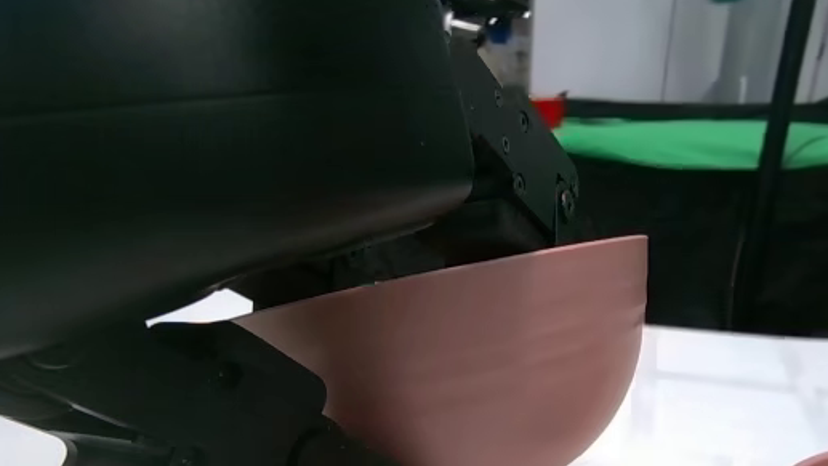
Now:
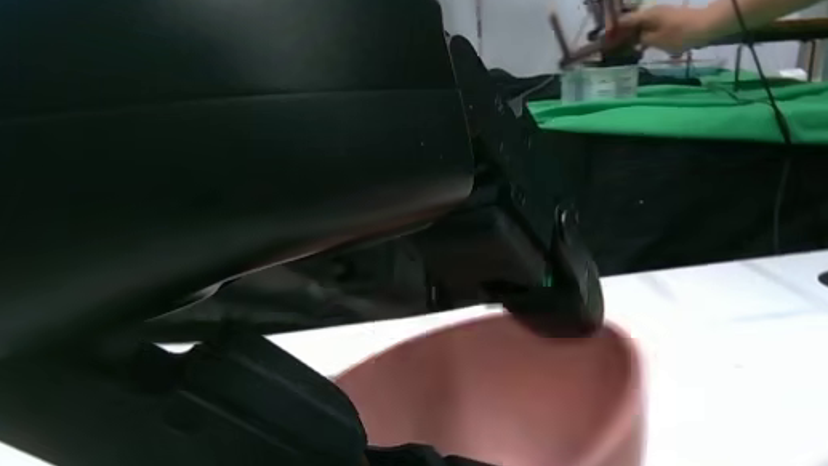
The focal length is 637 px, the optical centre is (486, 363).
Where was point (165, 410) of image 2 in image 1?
on the gripper
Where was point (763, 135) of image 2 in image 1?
out of view
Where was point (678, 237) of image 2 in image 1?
out of view
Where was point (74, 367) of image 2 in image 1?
on the gripper
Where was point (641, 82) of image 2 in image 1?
out of view
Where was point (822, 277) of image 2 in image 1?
out of view
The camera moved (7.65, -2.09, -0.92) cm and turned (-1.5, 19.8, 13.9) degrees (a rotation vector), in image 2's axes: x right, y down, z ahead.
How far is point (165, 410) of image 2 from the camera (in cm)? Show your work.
Same point in image 1: it moves with the camera, so can't triangulate
Depth ≈ 8.1 cm
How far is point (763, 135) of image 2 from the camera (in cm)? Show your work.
Same point in image 1: out of view, so can't triangulate
Depth ≈ 80.4 cm
